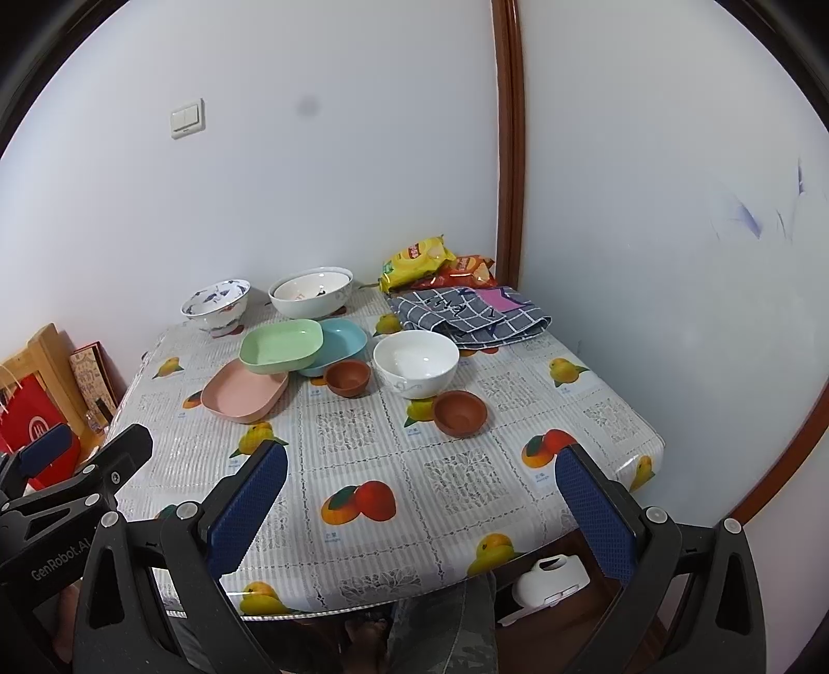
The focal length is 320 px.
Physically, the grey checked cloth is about 28.0 cm in length.
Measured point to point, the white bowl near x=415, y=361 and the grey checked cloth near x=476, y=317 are 17.7 cm apart.
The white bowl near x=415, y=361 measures 11.8 cm across.
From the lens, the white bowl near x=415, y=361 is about 49.9 cm away.
